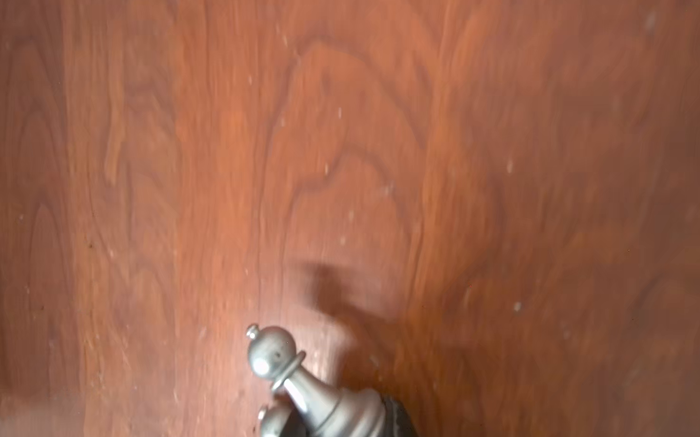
[request] how far past the spot at pixel x=317, y=185 is the spot at pixel x=125, y=55, depth-wise
A. 2.1 centimeters
B. 3.5 centimeters
C. 5.9 centimeters
[reply] A. 2.1 centimeters
[request] how far past the spot at pixel x=457, y=394 is the spot at pixel x=155, y=140, depth-wise
A. 4.7 centimeters
B. 7.6 centimeters
C. 1.8 centimeters
D. 2.9 centimeters
[reply] D. 2.9 centimeters
[request] how far past the spot at pixel x=515, y=141 is the spot at pixel x=81, y=354, depth-wise
A. 13.4 centimeters
B. 3.0 centimeters
C. 28.3 centimeters
D. 6.3 centimeters
[reply] D. 6.3 centimeters
[request] How distant is the spot at pixel x=125, y=55 from the spot at pixel x=457, y=394?
A. 8.0 centimeters
B. 15.0 centimeters
[reply] B. 15.0 centimeters
[request] Where along the depth axis is the spot at pixel x=397, y=213, counting from the camera?
A. 8.8 centimeters
B. 12.4 centimeters
[reply] A. 8.8 centimeters
[request] Distance, the spot at pixel x=515, y=141 to the spot at pixel x=317, y=185?
A. 1.2 centimeters
B. 2.6 centimeters
C. 5.3 centimeters
[reply] C. 5.3 centimeters
[request] I want to know how far the spot at pixel x=397, y=213 is from the spot at pixel x=81, y=354.
A. 78.2 centimeters
B. 26.6 centimeters
C. 45.6 centimeters
D. 15.5 centimeters
[reply] D. 15.5 centimeters
